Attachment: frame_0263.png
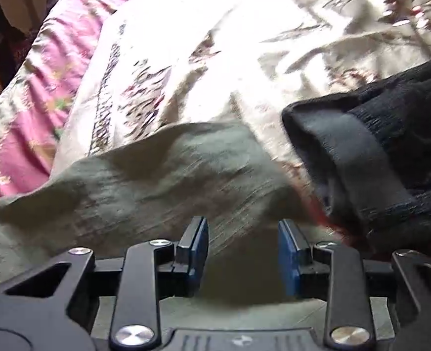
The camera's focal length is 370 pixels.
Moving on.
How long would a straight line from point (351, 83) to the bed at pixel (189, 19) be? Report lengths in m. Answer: 0.344m
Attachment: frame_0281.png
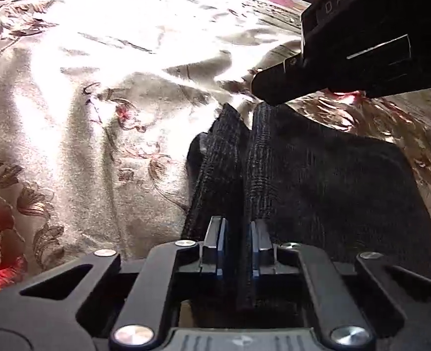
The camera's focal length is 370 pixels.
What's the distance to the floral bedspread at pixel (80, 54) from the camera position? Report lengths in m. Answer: 0.335m
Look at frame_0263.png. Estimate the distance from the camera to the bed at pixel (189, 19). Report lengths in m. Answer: 0.574m
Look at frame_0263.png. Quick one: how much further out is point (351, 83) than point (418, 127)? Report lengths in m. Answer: 0.093m
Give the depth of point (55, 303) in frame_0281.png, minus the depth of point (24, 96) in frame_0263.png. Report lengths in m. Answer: -0.498m
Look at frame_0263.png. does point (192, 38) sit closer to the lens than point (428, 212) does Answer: no
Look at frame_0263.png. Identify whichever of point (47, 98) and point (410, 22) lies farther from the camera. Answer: point (47, 98)
